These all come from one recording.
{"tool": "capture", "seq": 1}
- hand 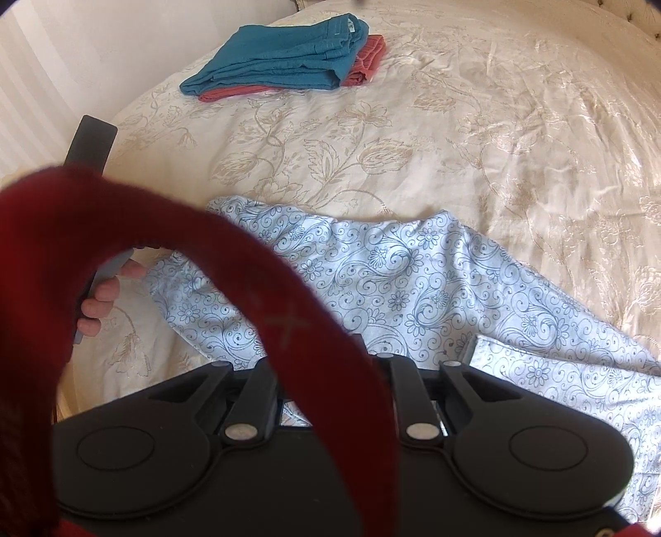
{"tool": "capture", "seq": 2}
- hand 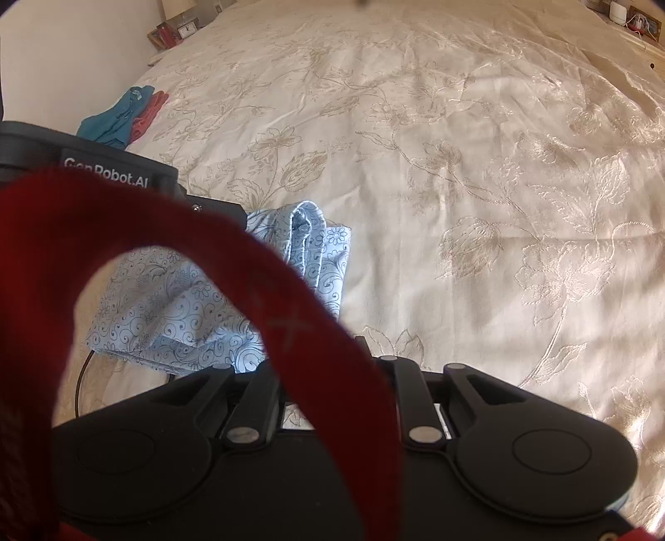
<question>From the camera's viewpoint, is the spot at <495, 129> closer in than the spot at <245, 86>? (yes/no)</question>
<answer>Yes.</answer>
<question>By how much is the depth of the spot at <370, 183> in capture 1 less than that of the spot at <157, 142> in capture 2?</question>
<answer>15.7 centimeters.</answer>
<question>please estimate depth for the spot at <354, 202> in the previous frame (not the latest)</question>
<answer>28.9 centimeters.</answer>
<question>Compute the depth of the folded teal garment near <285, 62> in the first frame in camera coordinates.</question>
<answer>38.8 centimeters.</answer>
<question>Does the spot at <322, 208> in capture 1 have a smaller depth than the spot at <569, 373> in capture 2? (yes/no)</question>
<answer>No.</answer>
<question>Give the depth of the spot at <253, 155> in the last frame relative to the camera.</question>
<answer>36.3 centimeters.</answer>
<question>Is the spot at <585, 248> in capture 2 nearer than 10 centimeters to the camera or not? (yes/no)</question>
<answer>No.</answer>
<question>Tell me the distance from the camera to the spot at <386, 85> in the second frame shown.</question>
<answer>37.8 centimeters.</answer>
